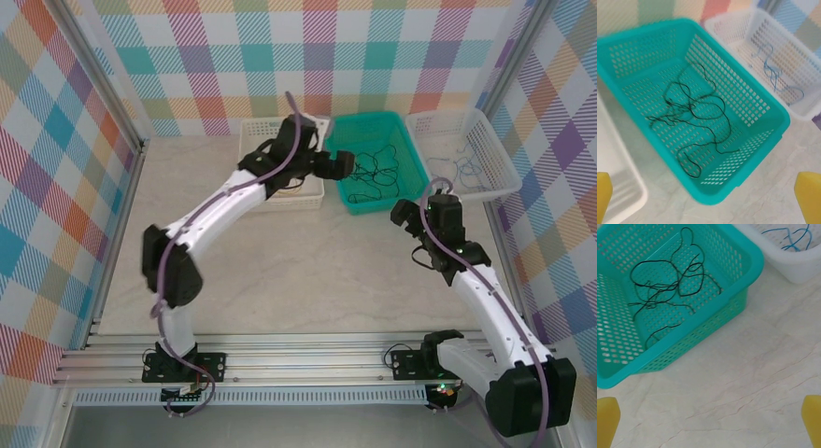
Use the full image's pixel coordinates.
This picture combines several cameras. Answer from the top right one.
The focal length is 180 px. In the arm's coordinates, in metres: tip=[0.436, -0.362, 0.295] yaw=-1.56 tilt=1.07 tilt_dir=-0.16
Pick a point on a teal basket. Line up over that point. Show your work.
Teal basket: at (751, 100)
Where the gripper would land: (654, 217)
Offset right in the image: about 0.176 m
Offset up in the image: about 0.230 m
Image right, in the arm's axes = (cos(yaw), sin(yaw)) = (cos(-1.56), sin(-1.56)) = (0.011, -1.000)
Image up, in the arm's axes = (-sin(yaw), cos(yaw)) = (1.000, 0.011)
Move = offset right * image right + offset up * image up = 0.176 * (0.011, -1.000) + 0.230 * (1.000, 0.011) = (0.232, -0.173) m
Goal = tip + move = (0.436, -0.362) + (0.232, -0.173) = (0.668, -0.535) m
Length of the move = sqrt(0.232^2 + (-0.173)^2) = 0.289 m
Lined up already (within 0.02 m)? 0.289 >= 0.02, so no
